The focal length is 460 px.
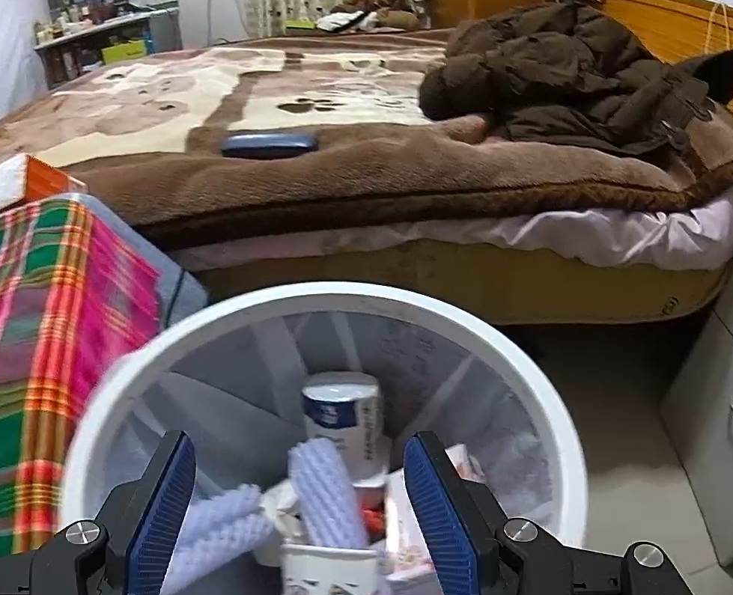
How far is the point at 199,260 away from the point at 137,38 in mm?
2102

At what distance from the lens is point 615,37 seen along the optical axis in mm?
701

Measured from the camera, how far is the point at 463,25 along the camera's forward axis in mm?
876

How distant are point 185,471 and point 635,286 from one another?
0.696m

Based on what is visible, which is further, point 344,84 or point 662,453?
point 344,84

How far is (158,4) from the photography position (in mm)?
2054

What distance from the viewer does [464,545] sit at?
0.250 ft

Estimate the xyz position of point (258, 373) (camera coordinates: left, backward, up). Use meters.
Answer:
(0.069, -0.291, -0.049)

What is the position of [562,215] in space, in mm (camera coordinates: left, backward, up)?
(-261, -566, 110)

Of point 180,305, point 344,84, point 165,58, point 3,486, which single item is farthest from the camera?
point 165,58

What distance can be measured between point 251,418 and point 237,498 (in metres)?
0.075

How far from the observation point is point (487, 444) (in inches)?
9.99

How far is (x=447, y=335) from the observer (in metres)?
0.263

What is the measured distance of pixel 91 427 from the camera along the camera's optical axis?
7.58 inches

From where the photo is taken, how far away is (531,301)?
63.5 cm

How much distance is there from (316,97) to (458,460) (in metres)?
0.856

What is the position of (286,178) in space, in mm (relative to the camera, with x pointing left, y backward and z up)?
(94, -543, 145)

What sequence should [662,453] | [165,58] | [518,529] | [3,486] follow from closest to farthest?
1. [518,529]
2. [3,486]
3. [662,453]
4. [165,58]

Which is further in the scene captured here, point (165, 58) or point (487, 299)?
point (165, 58)

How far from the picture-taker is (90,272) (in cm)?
34.0

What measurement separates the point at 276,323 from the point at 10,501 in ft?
0.607

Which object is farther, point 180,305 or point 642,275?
point 642,275

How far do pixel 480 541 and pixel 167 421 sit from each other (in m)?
0.216
